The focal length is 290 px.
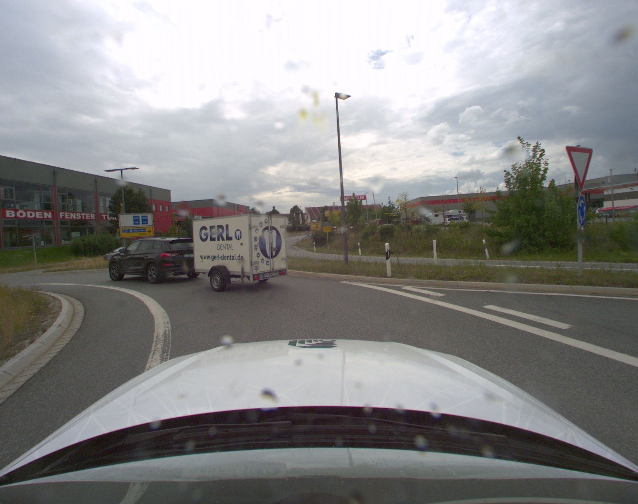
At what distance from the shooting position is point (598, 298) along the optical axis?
5.79 m

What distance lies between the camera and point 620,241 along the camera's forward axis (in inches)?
579

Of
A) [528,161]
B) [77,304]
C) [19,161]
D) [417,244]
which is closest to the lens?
[77,304]

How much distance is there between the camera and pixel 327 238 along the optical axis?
4319 cm

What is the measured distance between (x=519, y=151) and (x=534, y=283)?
1634 cm

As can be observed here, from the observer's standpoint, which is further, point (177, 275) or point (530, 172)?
point (530, 172)

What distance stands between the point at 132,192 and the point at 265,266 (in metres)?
46.1

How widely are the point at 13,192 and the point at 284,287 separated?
49734mm

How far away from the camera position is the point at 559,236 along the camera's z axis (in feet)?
54.1

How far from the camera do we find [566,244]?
53.8ft

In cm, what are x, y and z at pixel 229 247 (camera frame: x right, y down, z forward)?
(-252, -15, 810)

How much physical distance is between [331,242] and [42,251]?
35.5m

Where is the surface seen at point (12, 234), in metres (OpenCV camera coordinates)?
(-37.68, -2.12, 34.38)

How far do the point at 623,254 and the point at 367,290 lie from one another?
45.6 ft

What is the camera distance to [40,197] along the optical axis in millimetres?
36182

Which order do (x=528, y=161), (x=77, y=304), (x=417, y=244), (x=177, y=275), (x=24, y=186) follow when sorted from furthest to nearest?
(x=24, y=186) > (x=417, y=244) > (x=528, y=161) > (x=177, y=275) > (x=77, y=304)

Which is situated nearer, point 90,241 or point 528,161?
point 528,161

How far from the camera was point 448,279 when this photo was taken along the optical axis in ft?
26.3

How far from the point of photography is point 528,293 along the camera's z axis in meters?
6.33

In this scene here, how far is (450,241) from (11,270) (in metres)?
34.0

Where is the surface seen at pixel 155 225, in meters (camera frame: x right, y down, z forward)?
(-11.73, -1.85, 20.36)

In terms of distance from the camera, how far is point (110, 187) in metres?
47.3
